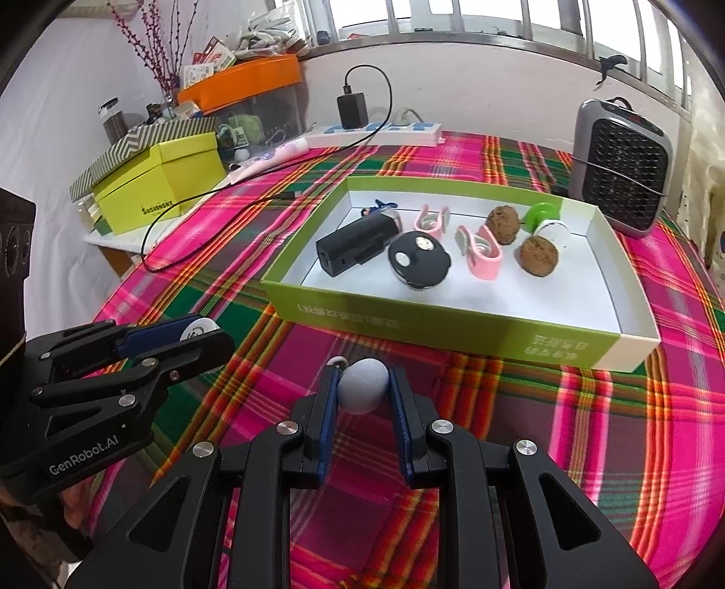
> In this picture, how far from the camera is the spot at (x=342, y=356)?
15.8 cm
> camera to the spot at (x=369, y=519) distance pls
9.7 cm
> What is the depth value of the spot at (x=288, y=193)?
30.0 cm
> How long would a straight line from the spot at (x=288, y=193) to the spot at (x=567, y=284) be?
29.6 cm
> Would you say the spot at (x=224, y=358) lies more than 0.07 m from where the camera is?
Yes
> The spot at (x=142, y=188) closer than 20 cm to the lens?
No
